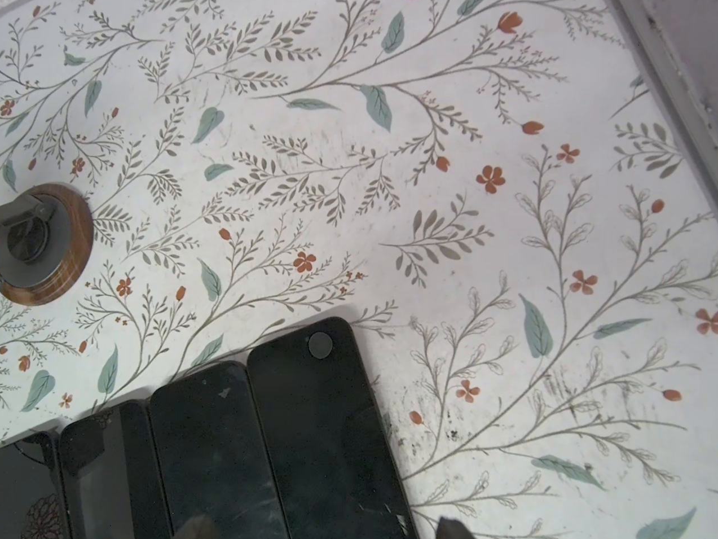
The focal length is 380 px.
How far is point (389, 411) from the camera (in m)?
0.227
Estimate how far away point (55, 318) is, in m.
0.290
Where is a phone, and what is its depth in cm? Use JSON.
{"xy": [334, 467], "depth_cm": 21.9}
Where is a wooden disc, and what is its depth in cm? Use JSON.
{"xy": [32, 296], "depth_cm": 28.9}
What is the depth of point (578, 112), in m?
0.233
